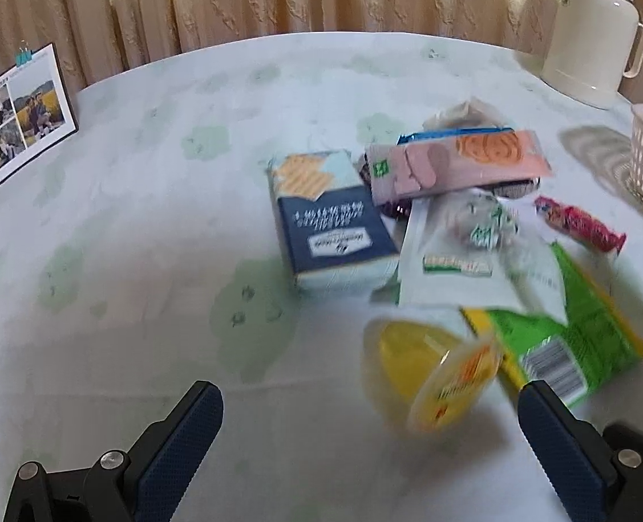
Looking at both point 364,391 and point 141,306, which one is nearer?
point 364,391

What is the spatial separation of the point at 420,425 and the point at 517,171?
15.7cm

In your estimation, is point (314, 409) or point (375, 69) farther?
point (375, 69)

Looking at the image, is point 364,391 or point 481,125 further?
point 481,125

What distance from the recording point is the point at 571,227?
0.181m

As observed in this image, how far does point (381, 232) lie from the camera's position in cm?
17.6

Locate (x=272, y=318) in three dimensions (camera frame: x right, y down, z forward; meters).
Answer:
(-0.024, 0.027, 0.164)

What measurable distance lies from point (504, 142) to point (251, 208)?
167mm

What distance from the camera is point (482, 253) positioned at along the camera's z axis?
0.149 m

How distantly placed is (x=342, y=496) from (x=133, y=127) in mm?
398

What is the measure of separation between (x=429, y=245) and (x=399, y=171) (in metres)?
0.063

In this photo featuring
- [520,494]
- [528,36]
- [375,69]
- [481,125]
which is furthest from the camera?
[528,36]

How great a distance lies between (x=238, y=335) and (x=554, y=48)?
1.770 ft

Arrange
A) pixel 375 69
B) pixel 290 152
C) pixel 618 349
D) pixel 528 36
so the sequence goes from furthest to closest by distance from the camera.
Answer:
pixel 528 36
pixel 375 69
pixel 290 152
pixel 618 349

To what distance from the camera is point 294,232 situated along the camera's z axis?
178 mm

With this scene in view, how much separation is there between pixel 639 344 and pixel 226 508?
0.704ft

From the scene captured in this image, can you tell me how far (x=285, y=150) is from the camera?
10.37 inches

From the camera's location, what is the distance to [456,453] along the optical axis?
116mm

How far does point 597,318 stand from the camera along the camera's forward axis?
0.436ft

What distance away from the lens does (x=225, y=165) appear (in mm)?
257

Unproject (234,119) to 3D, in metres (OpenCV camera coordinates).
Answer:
(-0.086, -0.134, 0.310)

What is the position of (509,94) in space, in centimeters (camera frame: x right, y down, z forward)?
(21.7, -20.5, 34.2)

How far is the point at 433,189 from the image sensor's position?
19.2 cm
